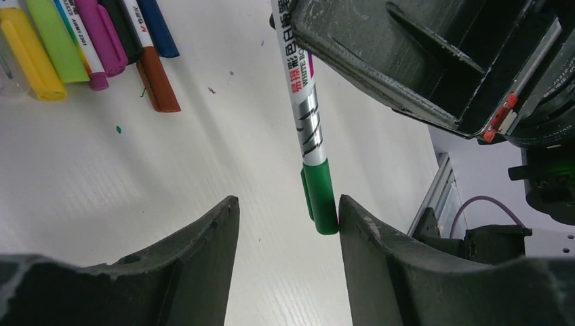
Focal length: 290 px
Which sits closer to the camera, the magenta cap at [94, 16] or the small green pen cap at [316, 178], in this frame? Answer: The small green pen cap
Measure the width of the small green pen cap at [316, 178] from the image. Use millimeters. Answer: About 12 millimeters
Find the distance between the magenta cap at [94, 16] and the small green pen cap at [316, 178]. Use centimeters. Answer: About 15.0 centimeters
